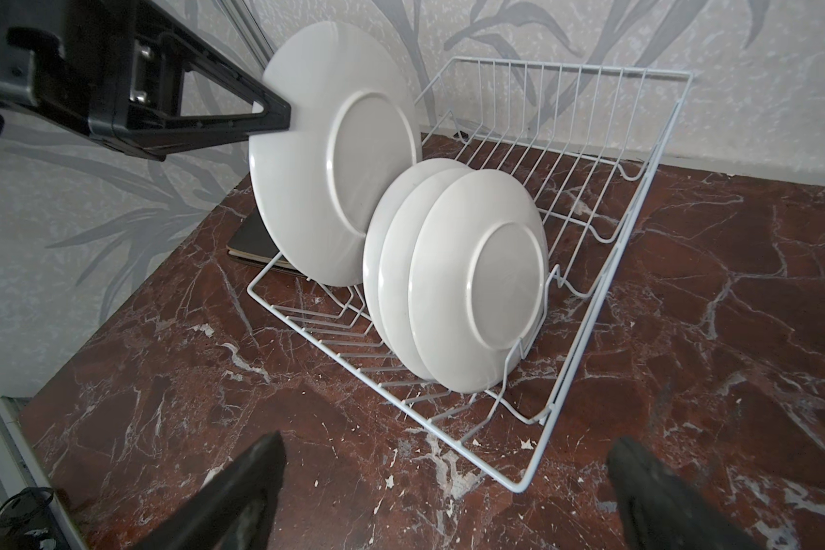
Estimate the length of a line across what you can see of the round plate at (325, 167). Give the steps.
Real span ≈ 17.1 cm
Edges: (278, 248), (377, 41)
Span in the image = √((377 − 278)² + (248 − 41)²) = 229 px
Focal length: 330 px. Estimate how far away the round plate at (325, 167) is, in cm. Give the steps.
Depth = focal length × real span / span in the image = 330 × 17.1 / 229 = 24.6 cm
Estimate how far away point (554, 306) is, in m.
0.390
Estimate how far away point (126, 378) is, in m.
0.491
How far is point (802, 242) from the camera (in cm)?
36.0
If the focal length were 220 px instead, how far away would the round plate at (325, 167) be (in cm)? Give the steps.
Depth = focal length × real span / span in the image = 220 × 17.1 / 229 = 16.4 cm
